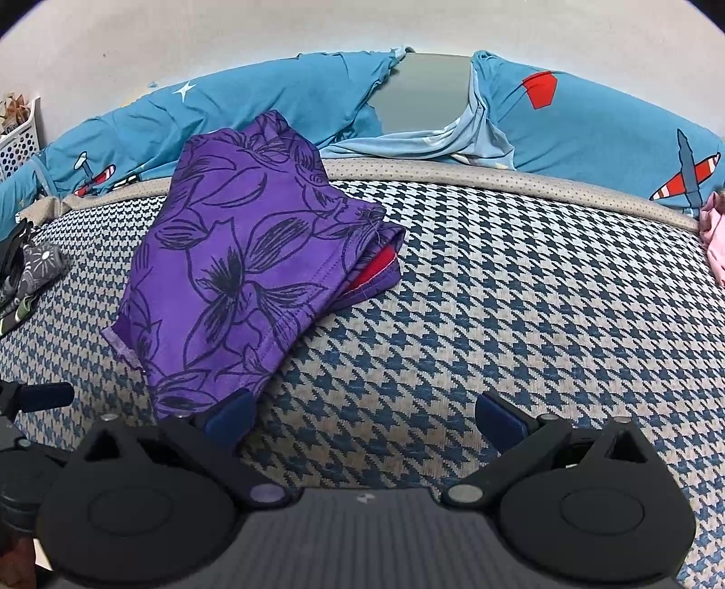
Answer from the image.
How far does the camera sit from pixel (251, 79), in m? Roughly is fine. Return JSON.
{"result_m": 0.39}
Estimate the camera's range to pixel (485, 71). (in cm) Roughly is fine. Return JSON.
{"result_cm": 34}
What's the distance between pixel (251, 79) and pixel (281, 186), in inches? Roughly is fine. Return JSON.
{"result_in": 12}
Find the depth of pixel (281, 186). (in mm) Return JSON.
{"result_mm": 246}
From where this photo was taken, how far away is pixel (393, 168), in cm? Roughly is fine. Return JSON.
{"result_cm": 41}
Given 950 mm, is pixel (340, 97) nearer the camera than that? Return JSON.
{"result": true}
